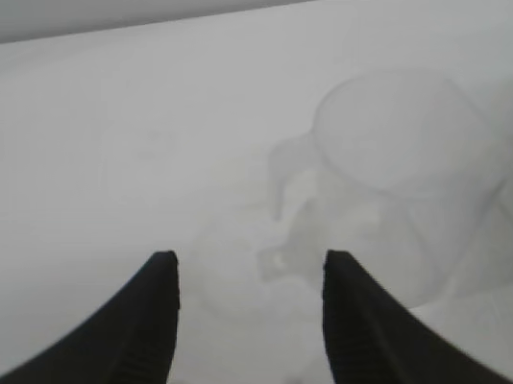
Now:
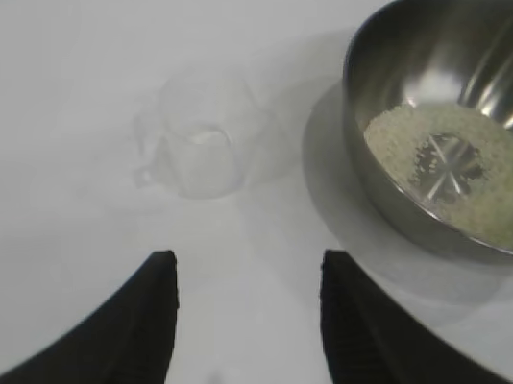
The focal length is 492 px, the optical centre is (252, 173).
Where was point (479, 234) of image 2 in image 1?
out of view
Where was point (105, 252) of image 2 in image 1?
[211, 378]
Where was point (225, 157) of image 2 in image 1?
[408, 237]
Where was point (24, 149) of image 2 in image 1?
[116, 210]
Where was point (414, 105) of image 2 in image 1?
out of view
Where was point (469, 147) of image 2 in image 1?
out of view
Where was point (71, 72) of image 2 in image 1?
[191, 120]
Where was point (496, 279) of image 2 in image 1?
out of view
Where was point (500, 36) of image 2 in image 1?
out of view
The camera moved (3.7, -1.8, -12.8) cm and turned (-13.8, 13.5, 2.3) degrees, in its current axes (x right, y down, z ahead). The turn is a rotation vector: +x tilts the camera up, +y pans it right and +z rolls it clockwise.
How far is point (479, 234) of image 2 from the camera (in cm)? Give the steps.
In image 1: out of view, so can't triangulate
Depth by eye ~ 34.9 cm
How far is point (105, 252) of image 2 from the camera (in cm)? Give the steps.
In image 1: (211, 378)
Lens distortion: small
With the camera's turn undone = (211, 378) rotated by (13.8, -13.5, -2.3) degrees = (102, 259)
Disparity in y = 259 - 252 = 7 px, too small to triangulate
Depth by eye ~ 32.1 cm
